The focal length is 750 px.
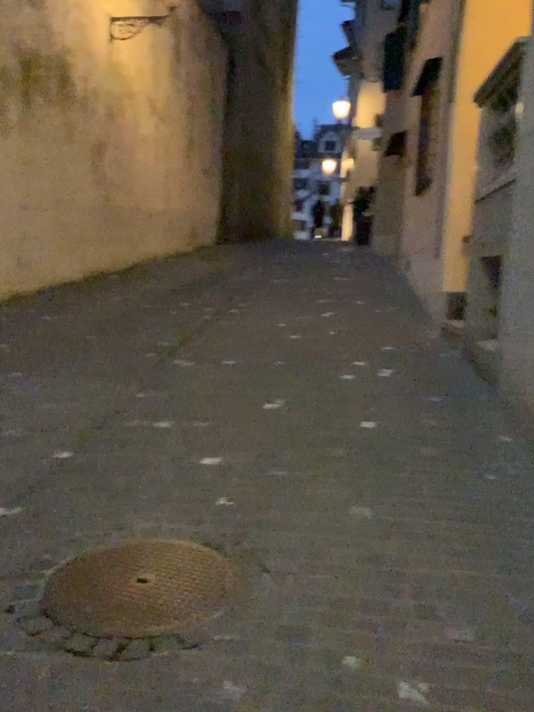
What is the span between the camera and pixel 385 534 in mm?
3306

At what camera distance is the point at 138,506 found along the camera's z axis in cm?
358

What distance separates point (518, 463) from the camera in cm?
413

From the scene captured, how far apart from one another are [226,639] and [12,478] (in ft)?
5.89

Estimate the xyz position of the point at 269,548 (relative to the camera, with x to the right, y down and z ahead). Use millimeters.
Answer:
(9, 800, 3174)

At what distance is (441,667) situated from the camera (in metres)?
2.42

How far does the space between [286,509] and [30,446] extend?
1648mm

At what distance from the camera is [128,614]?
8.76 ft

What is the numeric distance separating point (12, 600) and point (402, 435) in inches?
101

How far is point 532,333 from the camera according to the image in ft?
13.0

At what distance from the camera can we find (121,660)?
2417 millimetres

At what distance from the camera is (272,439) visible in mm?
4528

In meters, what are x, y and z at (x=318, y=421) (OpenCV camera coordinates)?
(0.33, 0.42, 4.86)

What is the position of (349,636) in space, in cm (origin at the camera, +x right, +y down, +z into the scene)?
(28, 94, 258)

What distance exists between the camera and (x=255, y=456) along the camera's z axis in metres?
4.24

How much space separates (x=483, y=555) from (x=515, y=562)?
125 millimetres
